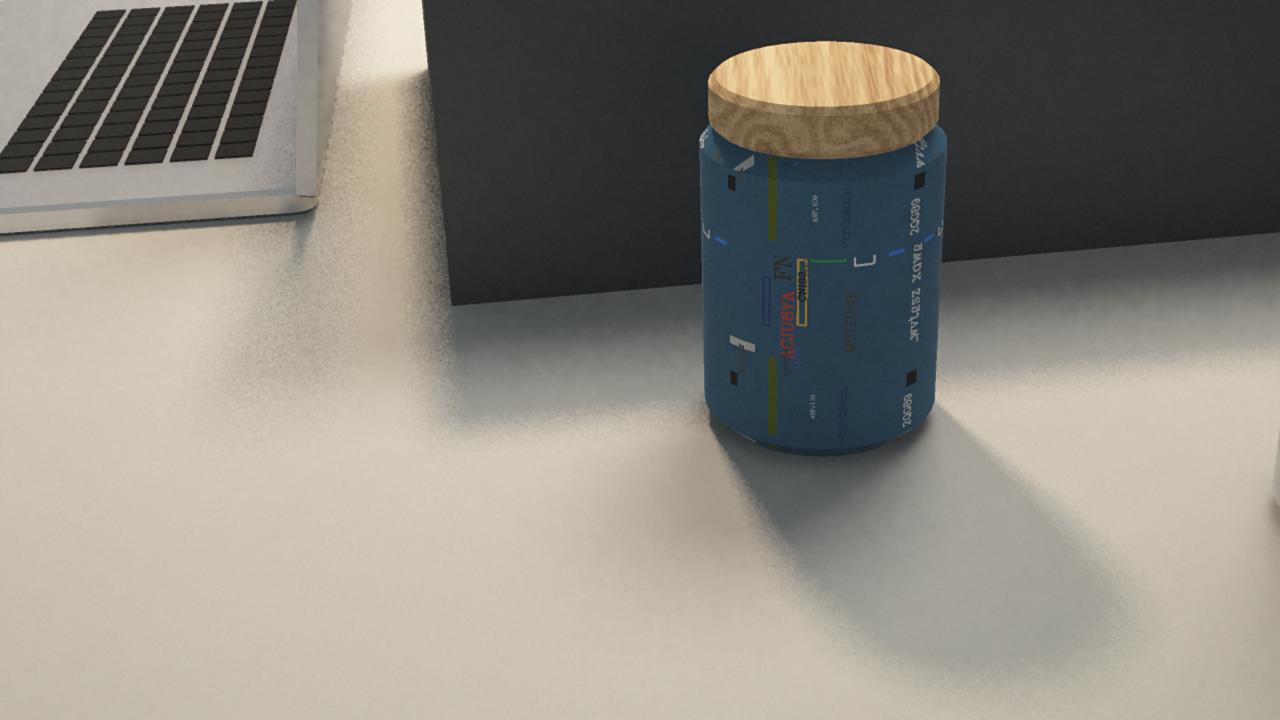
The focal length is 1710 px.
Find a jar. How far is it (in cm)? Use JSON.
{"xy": [822, 245], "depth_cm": 47.6}
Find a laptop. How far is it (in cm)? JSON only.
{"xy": [164, 110], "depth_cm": 79.4}
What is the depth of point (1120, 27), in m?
0.608
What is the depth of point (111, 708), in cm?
41.6
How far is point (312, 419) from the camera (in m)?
0.545
